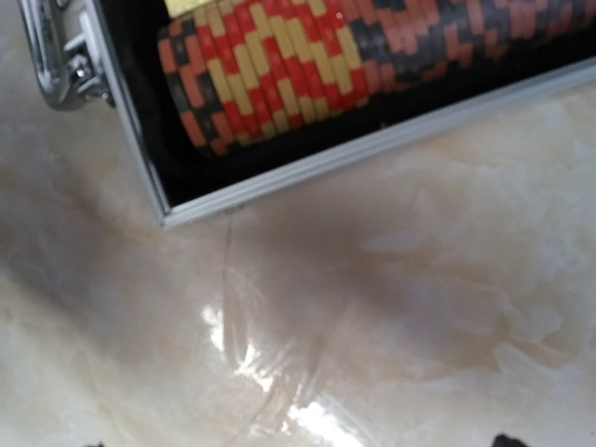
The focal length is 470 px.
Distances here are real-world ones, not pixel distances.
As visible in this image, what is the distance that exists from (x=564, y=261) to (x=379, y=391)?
74 millimetres

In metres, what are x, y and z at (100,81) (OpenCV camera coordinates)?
(-0.055, -0.041, 0.127)

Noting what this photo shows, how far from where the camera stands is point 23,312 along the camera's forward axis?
17.2 centimetres

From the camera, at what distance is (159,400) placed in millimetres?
165

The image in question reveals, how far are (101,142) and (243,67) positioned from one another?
0.258 feet

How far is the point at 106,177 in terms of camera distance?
0.530 ft

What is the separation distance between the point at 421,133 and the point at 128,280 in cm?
11.1

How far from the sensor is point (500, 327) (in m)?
0.144

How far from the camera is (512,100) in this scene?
109mm

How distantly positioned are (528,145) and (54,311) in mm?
178

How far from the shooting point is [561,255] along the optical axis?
0.459 feet

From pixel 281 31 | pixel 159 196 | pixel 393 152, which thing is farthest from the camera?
pixel 393 152

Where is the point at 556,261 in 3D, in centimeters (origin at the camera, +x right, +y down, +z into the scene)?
(8.4, 1.2, 14.0)

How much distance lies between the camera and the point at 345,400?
0.506ft

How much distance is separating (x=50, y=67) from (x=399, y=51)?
122 mm

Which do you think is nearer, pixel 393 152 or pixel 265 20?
pixel 265 20

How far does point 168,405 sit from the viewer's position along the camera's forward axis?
0.540 ft

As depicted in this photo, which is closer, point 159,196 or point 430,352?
point 159,196

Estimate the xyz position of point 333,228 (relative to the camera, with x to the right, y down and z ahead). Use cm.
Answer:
(1.3, 0.1, 15.1)

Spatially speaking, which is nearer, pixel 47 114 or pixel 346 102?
pixel 346 102

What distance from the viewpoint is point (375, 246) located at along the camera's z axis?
0.149 metres

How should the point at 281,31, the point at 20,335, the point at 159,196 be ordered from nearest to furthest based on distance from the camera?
the point at 281,31
the point at 159,196
the point at 20,335
